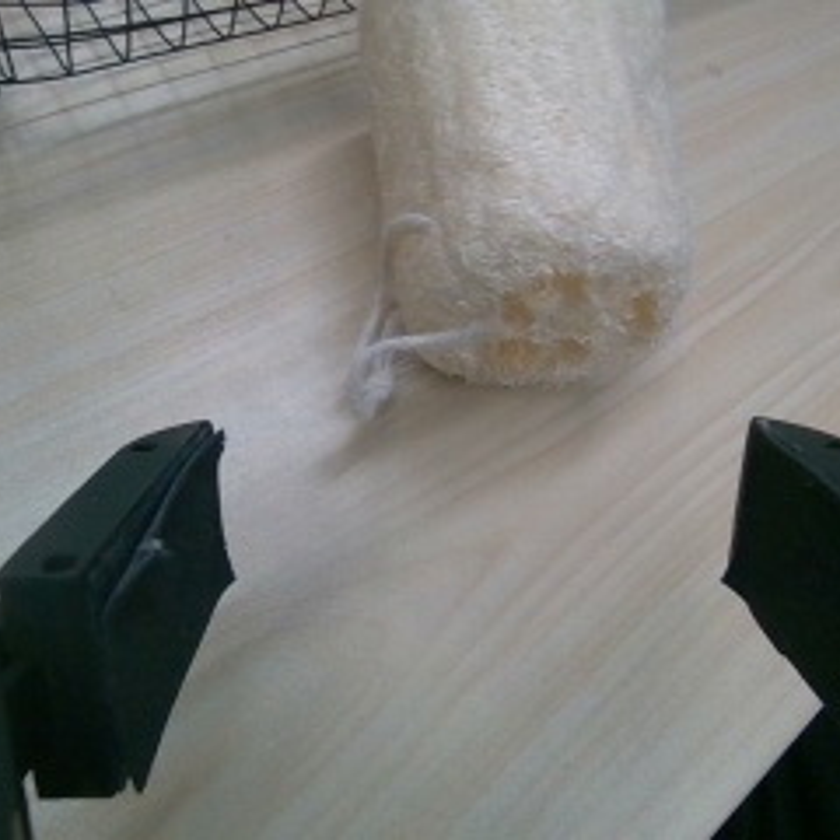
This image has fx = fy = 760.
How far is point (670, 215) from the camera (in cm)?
13.8
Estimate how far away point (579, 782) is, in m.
0.149
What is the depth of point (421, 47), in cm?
14.6
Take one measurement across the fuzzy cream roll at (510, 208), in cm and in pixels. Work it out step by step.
Real size ≈ 5.9 cm
Edges: (383, 208), (684, 208)
Apparent size = 684 - 383 = 301 px
